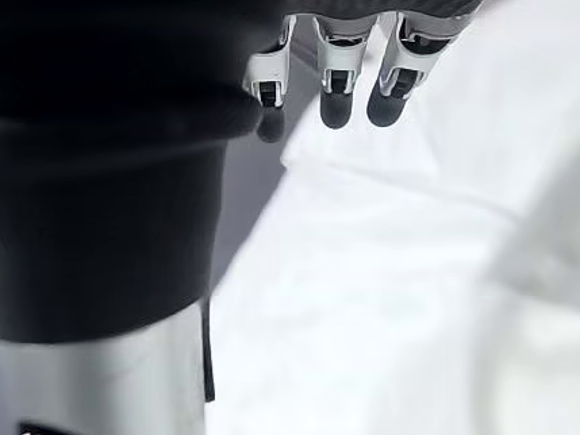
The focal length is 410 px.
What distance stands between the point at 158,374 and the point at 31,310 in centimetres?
2.0

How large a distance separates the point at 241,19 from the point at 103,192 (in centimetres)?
2.9

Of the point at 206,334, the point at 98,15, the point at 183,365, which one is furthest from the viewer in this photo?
the point at 206,334

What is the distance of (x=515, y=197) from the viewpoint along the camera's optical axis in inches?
12.17

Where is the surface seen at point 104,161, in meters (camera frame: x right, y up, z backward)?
(-0.022, 0.007, -0.049)

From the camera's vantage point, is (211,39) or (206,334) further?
(206,334)

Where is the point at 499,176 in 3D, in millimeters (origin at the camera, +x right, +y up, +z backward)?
(173, 34, -337)

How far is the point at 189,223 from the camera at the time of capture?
61 mm

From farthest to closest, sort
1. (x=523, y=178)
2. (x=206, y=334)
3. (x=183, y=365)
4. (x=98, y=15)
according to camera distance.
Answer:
(x=523, y=178) > (x=206, y=334) > (x=183, y=365) > (x=98, y=15)

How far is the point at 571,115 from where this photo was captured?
290 millimetres

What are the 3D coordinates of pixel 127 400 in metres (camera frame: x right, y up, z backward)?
(-0.023, -0.026, -0.060)

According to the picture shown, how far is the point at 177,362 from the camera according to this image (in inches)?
2.59

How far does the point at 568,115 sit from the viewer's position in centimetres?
29.1

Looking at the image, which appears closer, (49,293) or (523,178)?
(49,293)

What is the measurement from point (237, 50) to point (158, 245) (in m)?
0.030

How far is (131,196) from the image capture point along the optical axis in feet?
0.174

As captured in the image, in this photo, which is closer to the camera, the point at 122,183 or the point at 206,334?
the point at 122,183

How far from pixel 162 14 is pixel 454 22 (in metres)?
0.083

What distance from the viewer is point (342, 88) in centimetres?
16.5

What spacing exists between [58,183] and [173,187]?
0.045 ft

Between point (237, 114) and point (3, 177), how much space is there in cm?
3.0

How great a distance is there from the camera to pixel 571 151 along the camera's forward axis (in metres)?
0.274

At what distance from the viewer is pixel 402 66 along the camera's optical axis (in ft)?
0.454
